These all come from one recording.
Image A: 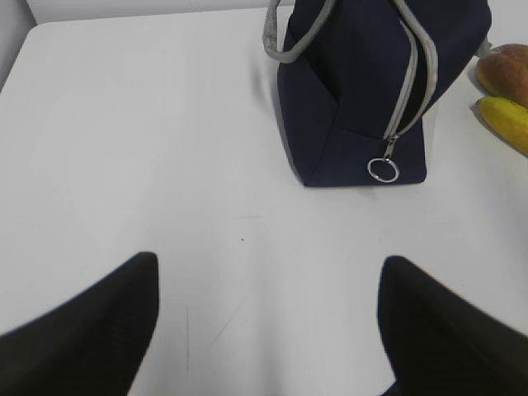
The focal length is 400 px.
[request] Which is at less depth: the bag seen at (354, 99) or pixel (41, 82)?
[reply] The bag seen at (354, 99)
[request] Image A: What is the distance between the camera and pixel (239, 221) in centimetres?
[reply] 42.1 centimetres
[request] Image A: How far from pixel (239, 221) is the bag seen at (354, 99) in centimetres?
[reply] 16.8 centimetres
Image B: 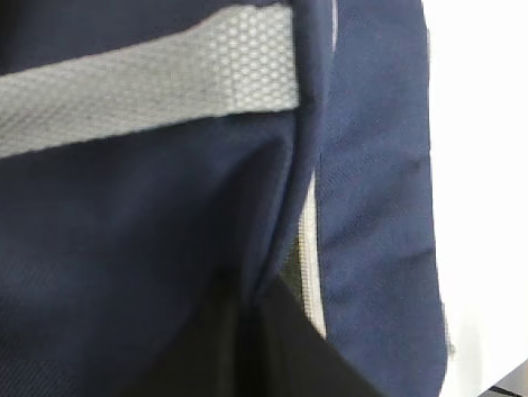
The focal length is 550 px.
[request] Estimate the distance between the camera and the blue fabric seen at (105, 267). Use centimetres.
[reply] 11.8 centimetres
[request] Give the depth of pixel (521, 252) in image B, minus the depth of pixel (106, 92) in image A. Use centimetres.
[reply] 11.0 centimetres
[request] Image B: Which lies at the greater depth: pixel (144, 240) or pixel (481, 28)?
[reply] Pixel (481, 28)
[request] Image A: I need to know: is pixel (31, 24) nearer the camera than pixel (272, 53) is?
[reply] No
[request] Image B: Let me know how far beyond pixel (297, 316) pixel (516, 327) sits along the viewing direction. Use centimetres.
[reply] 58.8 centimetres
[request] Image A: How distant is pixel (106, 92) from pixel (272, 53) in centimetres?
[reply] 27.1 centimetres
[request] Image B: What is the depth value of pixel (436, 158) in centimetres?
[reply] 55.6 centimetres
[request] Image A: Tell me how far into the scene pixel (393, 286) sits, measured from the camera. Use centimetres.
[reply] 10.9 centimetres
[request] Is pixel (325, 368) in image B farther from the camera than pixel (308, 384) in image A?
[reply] No
